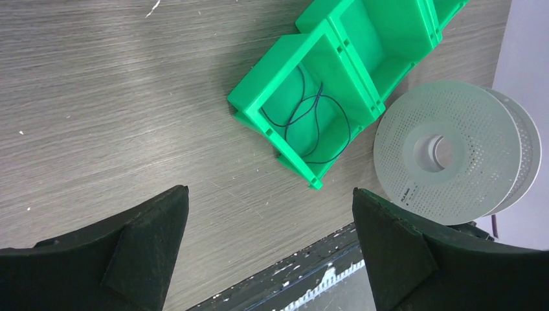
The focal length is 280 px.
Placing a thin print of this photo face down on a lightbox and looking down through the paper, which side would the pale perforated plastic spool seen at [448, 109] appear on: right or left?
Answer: left
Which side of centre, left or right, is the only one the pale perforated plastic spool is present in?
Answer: right
